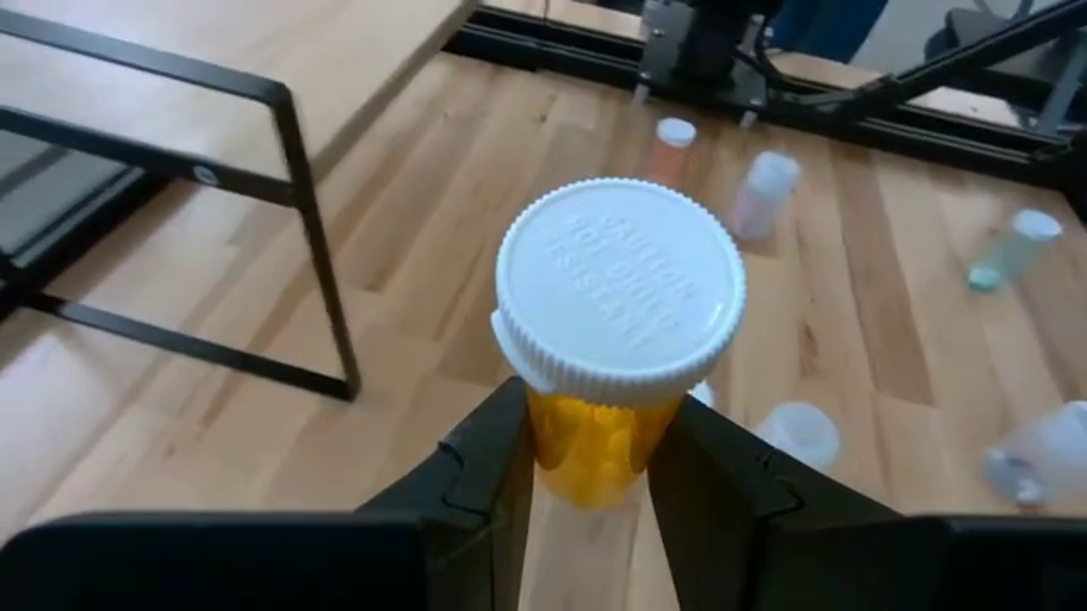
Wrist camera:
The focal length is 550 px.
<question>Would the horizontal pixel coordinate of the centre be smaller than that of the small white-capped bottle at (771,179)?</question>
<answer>Yes</answer>
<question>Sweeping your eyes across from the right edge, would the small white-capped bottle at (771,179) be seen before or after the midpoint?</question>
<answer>Before</answer>
